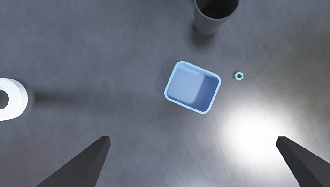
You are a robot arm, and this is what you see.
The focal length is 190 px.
**Question:** What's the depth to the spot at pixel column 248, row 138 in cm? Tell me briefly.
**Answer:** Somewhere near 40.0 cm.

**Question:** The tray @ column 192, row 87: less than 20 cm from camera? True or false?
**Answer:** false

**Question:** In three-dimensional space, how far apart are the nut @ column 240, row 74 and the tray @ column 192, row 87 in cm? Tell me briefly.
**Answer:** Close to 10.6 cm.

**Question:** distance from camera to the cup @ column 215, row 3 in cm? Answer in a sentence.
**Answer:** It's 36.5 cm away.

**Question:** depth from camera for the nut @ column 240, row 74
(Unit: cm) Answer in a sentence.
**Answer:** It's 39.4 cm away.

**Question:** How far does the spot at pixel column 274, row 73 lie from the point of view of this shot in cm? Tell me briefly.
**Answer:** Maybe 39.5 cm.

**Question:** From the spot at pixel column 39, row 117, how far is the cup @ column 215, row 3 in cm? Tell me briefly.
**Answer:** About 44.8 cm.

**Question:** How far is the spot at pixel column 39, row 117 from where the picture was taken in cm? Tell me briefly.
**Answer:** Approximately 43.1 cm.

